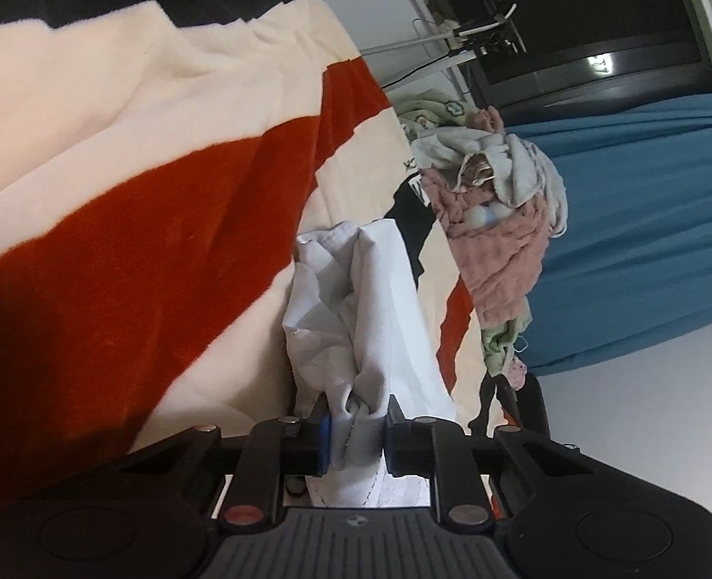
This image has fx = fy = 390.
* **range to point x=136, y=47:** 13.3 cm
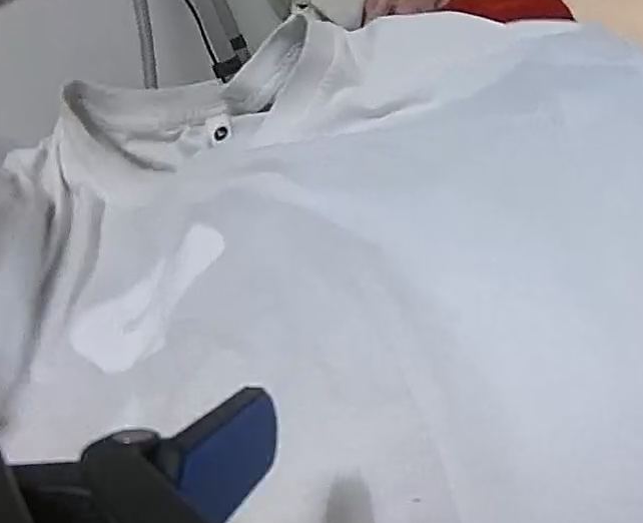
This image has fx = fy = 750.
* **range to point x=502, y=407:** 20.2 cm
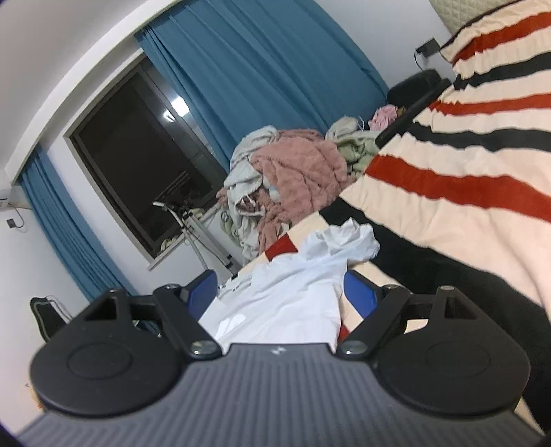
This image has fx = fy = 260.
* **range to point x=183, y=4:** 148.4 cm
